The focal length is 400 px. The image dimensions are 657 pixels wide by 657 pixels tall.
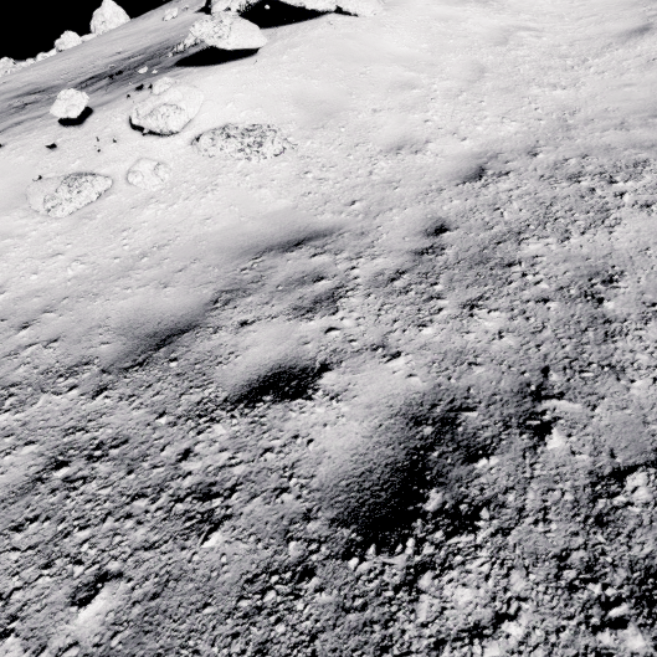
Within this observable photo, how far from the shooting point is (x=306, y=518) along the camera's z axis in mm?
1881

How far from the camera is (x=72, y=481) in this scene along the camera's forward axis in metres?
2.15

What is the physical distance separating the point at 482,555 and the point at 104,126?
724 cm

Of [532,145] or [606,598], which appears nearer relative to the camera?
[606,598]

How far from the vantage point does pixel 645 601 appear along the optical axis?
1492 millimetres

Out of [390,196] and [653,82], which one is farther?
[653,82]

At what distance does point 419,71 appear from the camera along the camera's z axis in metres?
6.39

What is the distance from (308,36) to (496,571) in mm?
7947

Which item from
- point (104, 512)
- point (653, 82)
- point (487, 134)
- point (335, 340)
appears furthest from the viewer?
point (653, 82)

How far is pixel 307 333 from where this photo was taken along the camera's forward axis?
9.70 ft

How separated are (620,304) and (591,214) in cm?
138

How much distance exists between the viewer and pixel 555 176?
452cm

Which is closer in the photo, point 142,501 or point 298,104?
point 142,501

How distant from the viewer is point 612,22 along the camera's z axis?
309 inches

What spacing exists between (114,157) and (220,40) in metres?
2.56

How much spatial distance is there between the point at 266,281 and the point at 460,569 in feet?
8.66

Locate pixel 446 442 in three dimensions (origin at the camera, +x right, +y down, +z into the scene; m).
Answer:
(0.62, 0.61, 2.14)

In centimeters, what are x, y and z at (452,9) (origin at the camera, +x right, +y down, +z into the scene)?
(235, -612, 819)

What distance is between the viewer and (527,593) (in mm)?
1547

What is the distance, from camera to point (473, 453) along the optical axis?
2062 mm

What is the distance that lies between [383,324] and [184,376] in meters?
1.48

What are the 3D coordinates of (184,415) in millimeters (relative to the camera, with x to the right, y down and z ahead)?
(-924, 559, 2452)

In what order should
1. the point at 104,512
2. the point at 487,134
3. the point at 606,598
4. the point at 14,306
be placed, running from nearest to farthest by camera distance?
the point at 606,598, the point at 104,512, the point at 14,306, the point at 487,134
